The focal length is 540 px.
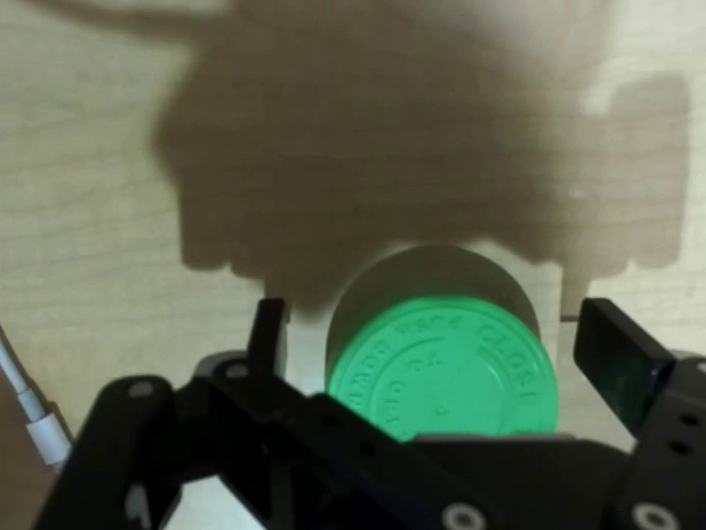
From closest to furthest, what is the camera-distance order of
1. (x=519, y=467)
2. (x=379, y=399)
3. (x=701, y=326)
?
(x=519, y=467)
(x=379, y=399)
(x=701, y=326)

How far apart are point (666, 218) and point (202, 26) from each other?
0.157 m

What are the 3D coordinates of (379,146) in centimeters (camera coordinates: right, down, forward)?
(0.8, -3.7, 16.8)

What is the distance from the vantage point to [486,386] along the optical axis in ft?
0.527

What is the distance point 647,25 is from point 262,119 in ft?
0.395

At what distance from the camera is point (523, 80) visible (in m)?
0.168

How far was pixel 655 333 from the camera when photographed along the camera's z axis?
0.601ft

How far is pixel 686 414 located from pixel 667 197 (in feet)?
0.336

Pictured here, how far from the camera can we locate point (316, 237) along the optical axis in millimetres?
172

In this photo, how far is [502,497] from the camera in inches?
3.31

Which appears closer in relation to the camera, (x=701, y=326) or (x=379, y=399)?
(x=379, y=399)

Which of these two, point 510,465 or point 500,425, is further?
point 500,425

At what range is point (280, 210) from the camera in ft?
0.556

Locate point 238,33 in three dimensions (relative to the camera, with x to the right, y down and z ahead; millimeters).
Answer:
(-34, -69, 161)

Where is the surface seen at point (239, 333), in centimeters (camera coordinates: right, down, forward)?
(-3.7, 2.2, 17.5)

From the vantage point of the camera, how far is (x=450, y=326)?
6.22 inches

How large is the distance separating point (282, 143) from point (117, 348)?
3.36 inches

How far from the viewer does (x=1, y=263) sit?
0.167m

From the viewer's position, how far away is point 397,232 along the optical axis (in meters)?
0.173

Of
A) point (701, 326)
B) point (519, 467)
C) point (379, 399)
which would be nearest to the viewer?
point (519, 467)

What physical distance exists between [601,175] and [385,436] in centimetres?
12.6
